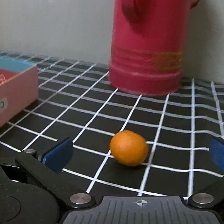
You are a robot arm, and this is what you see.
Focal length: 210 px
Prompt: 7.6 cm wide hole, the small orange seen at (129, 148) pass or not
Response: yes

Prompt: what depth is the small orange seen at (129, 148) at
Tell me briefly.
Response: Looks like 19.5 cm.

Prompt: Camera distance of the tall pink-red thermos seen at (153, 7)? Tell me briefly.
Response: Approximately 31.5 cm.

